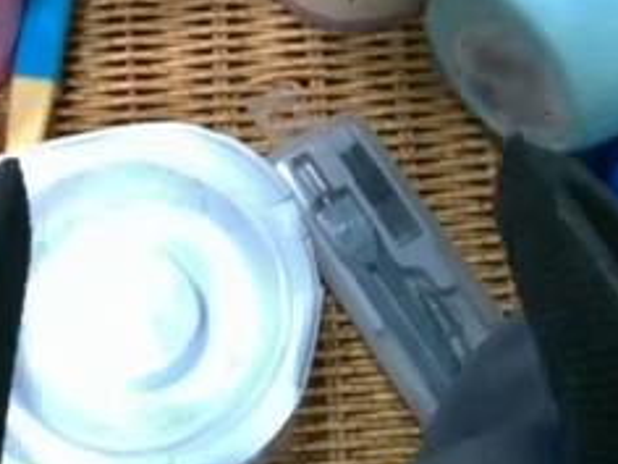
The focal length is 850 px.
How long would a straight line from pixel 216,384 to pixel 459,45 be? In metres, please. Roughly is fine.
0.11
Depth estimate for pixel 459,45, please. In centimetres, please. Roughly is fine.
24
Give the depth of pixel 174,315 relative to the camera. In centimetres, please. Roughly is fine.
22
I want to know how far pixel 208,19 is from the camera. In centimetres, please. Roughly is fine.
28
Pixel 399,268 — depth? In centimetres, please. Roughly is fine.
25
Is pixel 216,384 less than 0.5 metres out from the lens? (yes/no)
Yes
